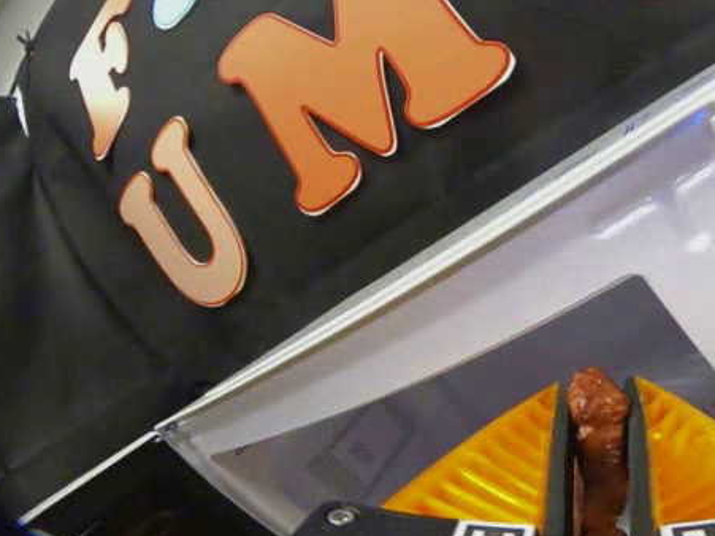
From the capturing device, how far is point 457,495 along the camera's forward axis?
9.9 centimetres

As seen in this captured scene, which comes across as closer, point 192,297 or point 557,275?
point 557,275

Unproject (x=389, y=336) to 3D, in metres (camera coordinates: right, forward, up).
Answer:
(0.008, 0.152, -0.023)

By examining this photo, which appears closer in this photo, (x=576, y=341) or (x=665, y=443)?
(x=665, y=443)

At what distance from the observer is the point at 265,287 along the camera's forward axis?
2.521 feet

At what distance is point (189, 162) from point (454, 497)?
76.7 centimetres

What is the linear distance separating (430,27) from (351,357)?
0.502m

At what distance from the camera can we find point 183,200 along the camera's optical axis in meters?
0.804

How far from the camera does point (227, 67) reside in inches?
26.88

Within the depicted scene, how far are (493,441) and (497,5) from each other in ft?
1.752

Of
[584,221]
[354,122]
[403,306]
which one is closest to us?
[584,221]

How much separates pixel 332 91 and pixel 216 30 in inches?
9.97

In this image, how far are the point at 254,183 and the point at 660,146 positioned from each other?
0.668m

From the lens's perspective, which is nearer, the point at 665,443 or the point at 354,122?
the point at 665,443

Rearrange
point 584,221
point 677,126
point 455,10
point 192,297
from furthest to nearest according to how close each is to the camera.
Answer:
point 192,297 → point 455,10 → point 584,221 → point 677,126

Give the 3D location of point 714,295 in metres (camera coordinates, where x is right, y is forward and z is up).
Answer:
(0.082, 0.098, -0.011)

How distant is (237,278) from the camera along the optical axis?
2.596ft

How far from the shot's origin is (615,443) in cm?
11.0

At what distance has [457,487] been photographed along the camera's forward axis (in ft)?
0.333

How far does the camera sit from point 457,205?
581 millimetres

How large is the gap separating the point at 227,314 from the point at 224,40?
472 mm

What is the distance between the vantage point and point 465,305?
134mm

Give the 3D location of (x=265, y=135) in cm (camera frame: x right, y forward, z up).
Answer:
(-13.7, 67.9, 19.3)
